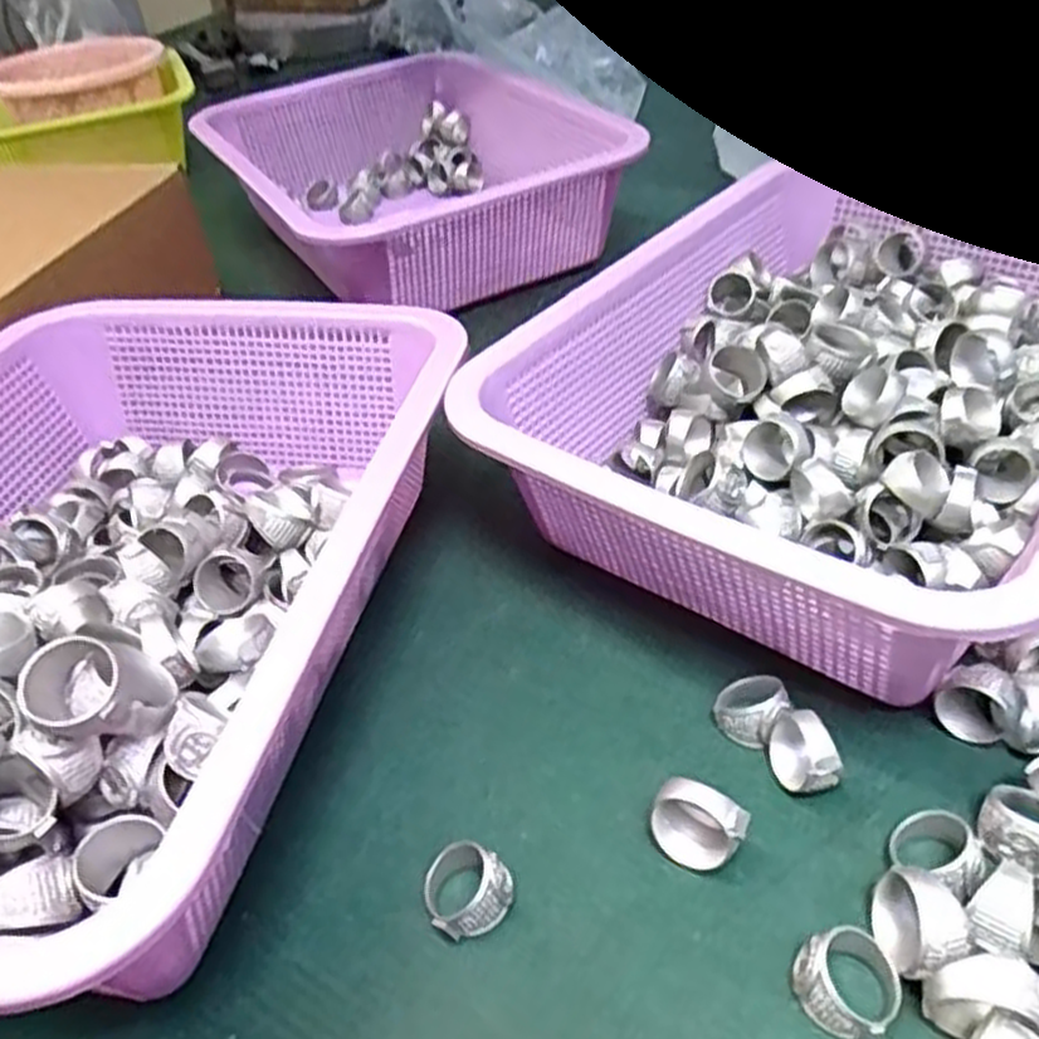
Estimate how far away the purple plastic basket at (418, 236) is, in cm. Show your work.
Endpoints: (264, 222), (644, 131)
Actual span ≈ 27.3 cm
Span in the image = √((644 − 264)² + (222 − 131)²) = 391 px
Focal length ≈ 930 px
Distance = focal length × actual span ÷ span in the image = 930 × 27.3 ÷ 391 = 64.9 cm
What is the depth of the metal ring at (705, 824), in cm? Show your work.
Endpoints: (653, 800), (736, 852)
Actual span ≈ 3.0 cm
Span in the image = √((736 − 653)² + (852 − 800)²) = 98 px
Distance = focal length × actual span ÷ span in the image = 930 × 3.0 ÷ 98 = 28.5 cm
